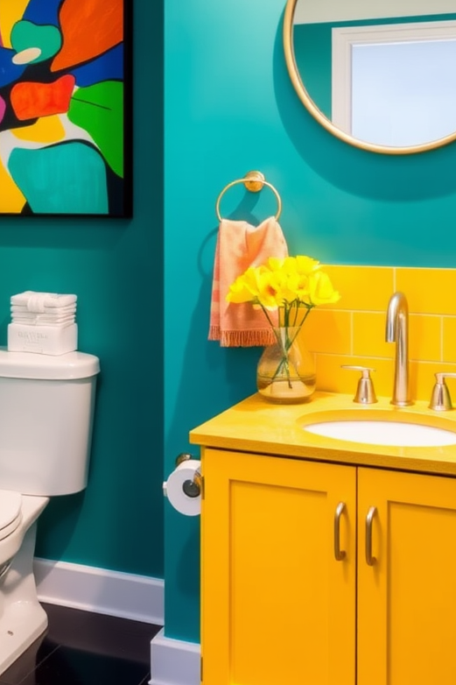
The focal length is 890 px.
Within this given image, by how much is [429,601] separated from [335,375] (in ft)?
2.14

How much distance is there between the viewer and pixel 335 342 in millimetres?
2270

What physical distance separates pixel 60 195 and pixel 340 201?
975 millimetres

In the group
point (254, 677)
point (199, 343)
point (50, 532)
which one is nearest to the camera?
point (254, 677)

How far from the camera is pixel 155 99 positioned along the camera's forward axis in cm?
262

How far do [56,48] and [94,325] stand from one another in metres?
0.86

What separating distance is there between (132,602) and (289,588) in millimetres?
1027

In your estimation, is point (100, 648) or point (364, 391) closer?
point (364, 391)

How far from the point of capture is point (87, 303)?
2783 mm

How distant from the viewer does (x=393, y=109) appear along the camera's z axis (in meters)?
2.14

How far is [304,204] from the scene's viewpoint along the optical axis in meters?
2.26

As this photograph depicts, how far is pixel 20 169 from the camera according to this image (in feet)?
9.16

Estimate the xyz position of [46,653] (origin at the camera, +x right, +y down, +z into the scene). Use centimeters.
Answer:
(-52, 89, 261)

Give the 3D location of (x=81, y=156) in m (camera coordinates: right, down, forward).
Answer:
(-0.45, -0.57, 2.71)

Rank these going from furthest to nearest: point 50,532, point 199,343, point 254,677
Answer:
point 50,532
point 199,343
point 254,677

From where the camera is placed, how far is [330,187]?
2.23 meters

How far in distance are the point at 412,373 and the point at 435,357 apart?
7 centimetres

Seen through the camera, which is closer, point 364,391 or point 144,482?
point 364,391

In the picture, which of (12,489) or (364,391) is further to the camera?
(12,489)

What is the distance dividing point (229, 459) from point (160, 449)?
814 millimetres

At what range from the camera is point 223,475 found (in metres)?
1.96

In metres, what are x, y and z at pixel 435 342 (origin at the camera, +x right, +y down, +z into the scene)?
(0.51, 0.00, 2.17)

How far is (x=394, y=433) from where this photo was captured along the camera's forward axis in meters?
2.10
